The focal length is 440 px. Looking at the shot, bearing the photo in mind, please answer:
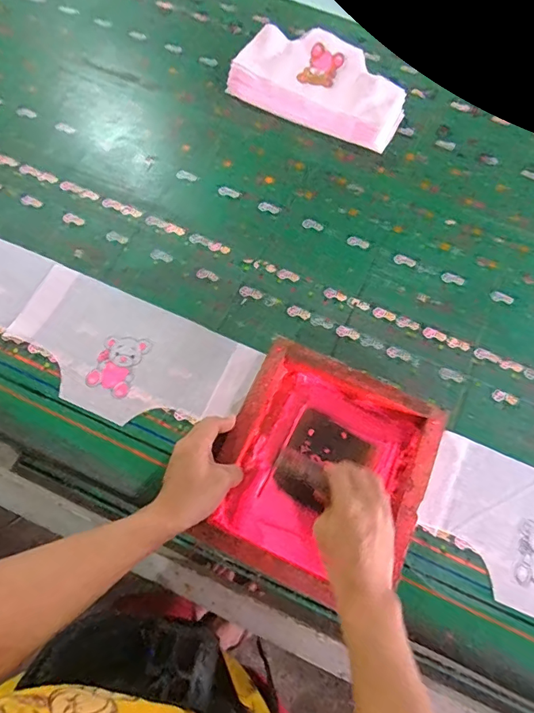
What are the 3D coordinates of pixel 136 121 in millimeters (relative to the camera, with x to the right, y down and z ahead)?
(-223, -400, 757)

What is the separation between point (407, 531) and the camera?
50.6 centimetres

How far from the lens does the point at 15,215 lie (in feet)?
2.324

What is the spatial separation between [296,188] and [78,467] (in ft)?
1.734

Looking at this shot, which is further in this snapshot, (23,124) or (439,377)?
(23,124)

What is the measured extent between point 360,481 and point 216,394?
0.231 m

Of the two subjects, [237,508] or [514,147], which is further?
[514,147]

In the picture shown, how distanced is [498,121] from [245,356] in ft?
2.060

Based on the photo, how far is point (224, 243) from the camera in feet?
2.288

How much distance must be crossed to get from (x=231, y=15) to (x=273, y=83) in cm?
26.4

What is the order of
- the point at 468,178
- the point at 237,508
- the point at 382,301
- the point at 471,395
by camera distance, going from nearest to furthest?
the point at 237,508 < the point at 471,395 < the point at 382,301 < the point at 468,178

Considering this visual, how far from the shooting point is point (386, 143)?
2.476 feet

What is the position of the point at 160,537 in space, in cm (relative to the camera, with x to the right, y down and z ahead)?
(-10.7, 18.0, 44.4)

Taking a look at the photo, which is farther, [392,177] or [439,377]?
[392,177]

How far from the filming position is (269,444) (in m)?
0.574

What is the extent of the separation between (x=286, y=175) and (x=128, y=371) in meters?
0.407

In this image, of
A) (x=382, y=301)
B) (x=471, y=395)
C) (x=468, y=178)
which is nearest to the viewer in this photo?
(x=471, y=395)

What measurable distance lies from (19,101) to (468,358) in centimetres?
86.6

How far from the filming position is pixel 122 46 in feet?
2.883

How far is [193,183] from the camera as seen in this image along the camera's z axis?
0.738 m

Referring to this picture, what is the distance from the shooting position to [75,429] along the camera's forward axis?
58.7 cm

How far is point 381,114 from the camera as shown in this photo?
73.0 cm

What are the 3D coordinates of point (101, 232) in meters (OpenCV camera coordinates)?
(-0.260, -0.195, 0.699)
